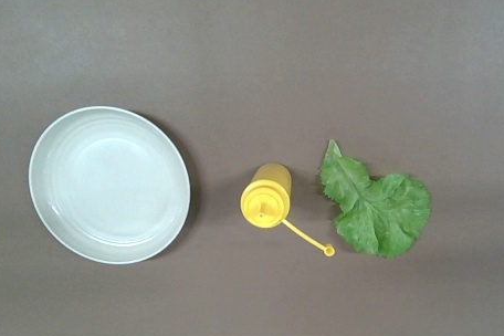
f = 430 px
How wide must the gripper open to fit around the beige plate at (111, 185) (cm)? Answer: 19.9cm
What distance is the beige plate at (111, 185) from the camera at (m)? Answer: 0.543m
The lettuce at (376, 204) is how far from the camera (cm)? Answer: 53.7cm
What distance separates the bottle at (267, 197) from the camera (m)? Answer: 0.397m
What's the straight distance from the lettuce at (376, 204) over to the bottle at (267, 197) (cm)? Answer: 18.9cm
